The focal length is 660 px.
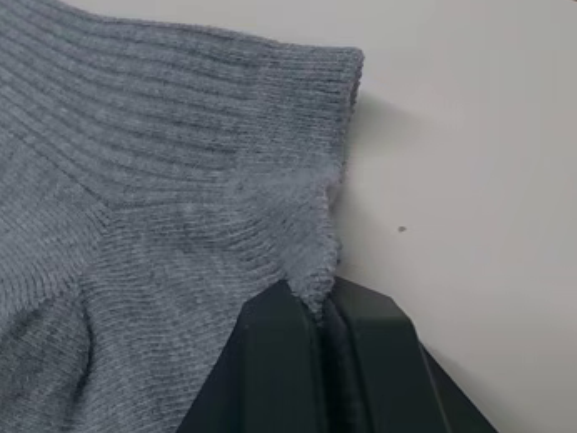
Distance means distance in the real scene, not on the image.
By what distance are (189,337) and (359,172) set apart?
1.64 inches

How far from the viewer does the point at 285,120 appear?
11.4 cm

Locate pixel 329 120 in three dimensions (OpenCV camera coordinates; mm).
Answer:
(7, -16, 113)

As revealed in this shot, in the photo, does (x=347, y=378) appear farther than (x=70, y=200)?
No

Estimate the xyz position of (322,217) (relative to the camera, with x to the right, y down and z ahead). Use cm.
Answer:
(0.5, 0.0, 9.8)

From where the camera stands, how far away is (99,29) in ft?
0.436

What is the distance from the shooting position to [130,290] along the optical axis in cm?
10.2

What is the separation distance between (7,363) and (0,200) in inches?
1.46

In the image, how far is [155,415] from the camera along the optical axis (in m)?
0.088

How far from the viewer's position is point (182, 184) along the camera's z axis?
0.113m

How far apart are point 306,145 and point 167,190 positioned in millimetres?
25

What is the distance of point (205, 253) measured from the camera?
4.12 inches

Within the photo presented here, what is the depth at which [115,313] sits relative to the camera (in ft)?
0.327

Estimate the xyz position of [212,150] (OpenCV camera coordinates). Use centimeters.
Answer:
(-1.4, -1.1, 11.5)

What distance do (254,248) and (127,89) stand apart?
0.145 feet

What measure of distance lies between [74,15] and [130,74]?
0.085 ft

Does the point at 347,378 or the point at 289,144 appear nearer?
the point at 347,378

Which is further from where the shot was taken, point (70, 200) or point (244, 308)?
point (70, 200)

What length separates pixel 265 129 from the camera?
0.375 ft

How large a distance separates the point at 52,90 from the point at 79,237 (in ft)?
0.120

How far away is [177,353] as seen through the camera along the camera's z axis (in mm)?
94
